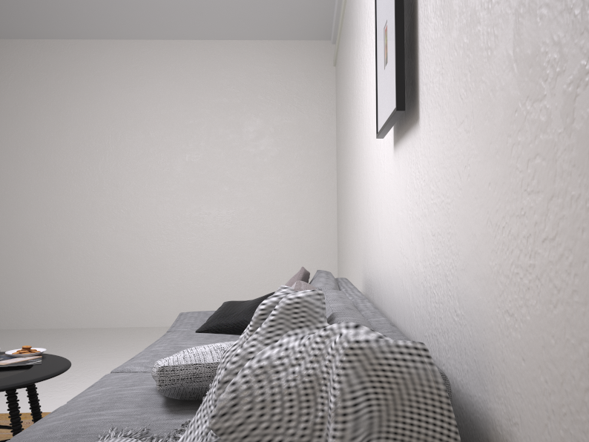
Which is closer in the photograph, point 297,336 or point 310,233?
point 297,336

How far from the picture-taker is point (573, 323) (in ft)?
2.76

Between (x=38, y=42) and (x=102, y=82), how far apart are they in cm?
83

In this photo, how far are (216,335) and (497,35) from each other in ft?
8.30

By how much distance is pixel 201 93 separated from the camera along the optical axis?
24.6 ft

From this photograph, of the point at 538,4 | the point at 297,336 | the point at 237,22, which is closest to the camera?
the point at 538,4

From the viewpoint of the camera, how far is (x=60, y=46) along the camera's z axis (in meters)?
7.54

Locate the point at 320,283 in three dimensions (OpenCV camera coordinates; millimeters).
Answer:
(119, 289, 3021)

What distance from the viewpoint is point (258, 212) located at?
745 cm

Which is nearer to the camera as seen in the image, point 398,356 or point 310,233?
point 398,356

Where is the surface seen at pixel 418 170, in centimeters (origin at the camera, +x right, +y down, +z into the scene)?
(39, -16, 203)

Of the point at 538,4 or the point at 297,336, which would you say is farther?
the point at 297,336

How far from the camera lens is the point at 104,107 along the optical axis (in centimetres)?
751

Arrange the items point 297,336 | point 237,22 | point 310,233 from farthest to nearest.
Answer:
point 310,233 > point 237,22 > point 297,336

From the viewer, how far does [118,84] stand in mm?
7514

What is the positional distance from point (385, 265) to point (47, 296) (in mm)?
5572

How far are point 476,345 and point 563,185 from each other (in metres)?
0.55

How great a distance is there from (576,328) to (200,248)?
6.77 metres

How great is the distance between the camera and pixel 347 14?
5318 millimetres

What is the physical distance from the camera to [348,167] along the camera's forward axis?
212 inches

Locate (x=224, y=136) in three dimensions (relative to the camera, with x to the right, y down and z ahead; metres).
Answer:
(-0.78, -0.95, 7.48)

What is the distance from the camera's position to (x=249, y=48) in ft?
24.6

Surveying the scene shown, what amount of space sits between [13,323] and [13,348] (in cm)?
149
